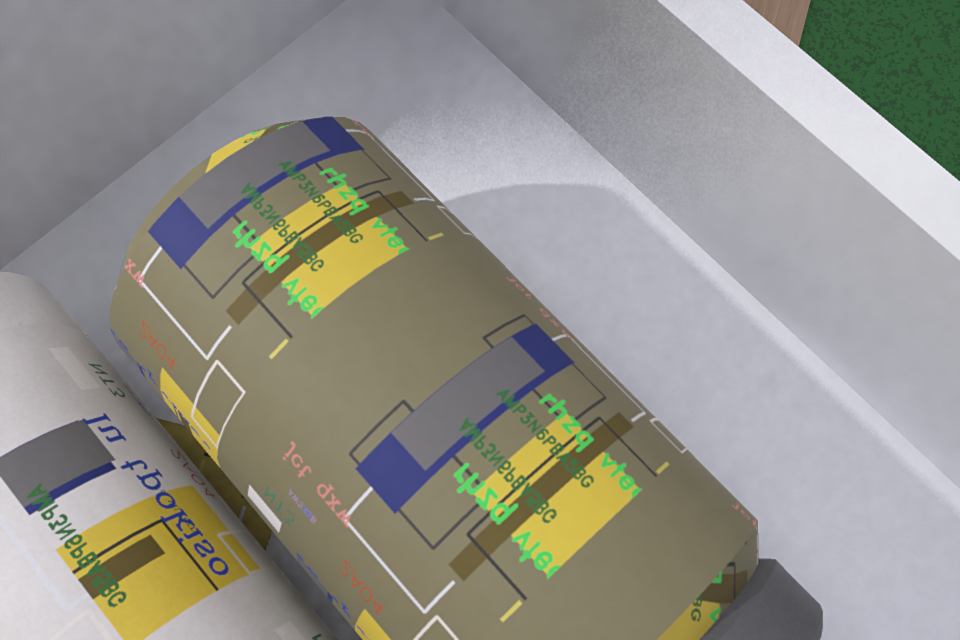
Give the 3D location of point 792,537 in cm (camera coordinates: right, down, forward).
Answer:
(7.0, 4.9, 22.5)

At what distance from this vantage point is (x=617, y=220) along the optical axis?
250mm

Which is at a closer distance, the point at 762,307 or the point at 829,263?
the point at 829,263

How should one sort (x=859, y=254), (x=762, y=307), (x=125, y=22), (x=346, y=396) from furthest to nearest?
(x=762, y=307)
(x=125, y=22)
(x=859, y=254)
(x=346, y=396)

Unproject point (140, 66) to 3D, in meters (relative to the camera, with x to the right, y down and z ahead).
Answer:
(-0.079, -0.059, 0.234)

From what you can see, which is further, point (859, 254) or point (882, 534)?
point (882, 534)

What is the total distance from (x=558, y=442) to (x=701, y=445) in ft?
0.251

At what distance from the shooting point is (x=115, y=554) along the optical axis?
0.170 meters

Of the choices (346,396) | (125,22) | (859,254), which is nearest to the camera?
(346,396)

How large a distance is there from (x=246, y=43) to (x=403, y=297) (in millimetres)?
115

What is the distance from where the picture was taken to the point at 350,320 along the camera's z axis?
0.563 ft

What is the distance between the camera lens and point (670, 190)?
23.8cm

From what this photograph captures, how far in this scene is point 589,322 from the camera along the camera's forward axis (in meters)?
0.242

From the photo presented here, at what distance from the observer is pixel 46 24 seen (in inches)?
8.08

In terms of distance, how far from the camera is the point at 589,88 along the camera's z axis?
0.234 meters

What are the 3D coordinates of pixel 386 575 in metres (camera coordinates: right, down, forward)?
(-0.016, 0.042, 0.167)

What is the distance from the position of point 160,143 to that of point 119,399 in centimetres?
9.0

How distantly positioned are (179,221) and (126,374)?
0.077 m

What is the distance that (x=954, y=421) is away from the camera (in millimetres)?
207

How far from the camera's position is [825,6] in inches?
10.67

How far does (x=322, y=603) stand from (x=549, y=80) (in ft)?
0.446

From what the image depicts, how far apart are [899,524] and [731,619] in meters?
0.084
